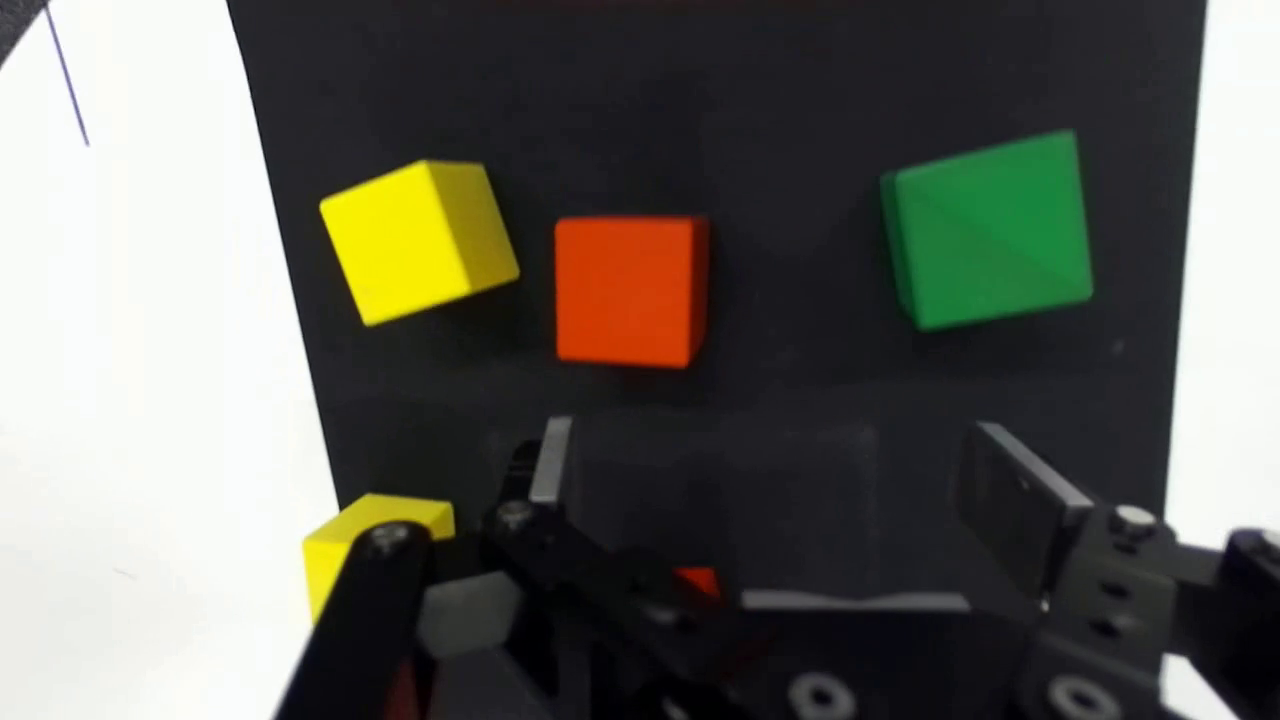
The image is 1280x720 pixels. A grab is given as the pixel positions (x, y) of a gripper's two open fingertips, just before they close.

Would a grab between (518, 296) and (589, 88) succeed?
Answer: No

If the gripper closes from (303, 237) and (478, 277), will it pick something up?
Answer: No

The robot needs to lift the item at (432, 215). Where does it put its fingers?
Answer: [[410, 332], [474, 142]]

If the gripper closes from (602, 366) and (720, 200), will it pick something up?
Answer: Yes

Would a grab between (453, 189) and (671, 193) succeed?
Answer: No

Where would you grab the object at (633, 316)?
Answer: [[545, 290], [746, 283]]

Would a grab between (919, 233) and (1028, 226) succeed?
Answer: No

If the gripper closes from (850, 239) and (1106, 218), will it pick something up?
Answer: Yes

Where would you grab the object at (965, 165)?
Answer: [[863, 252], [1094, 203]]

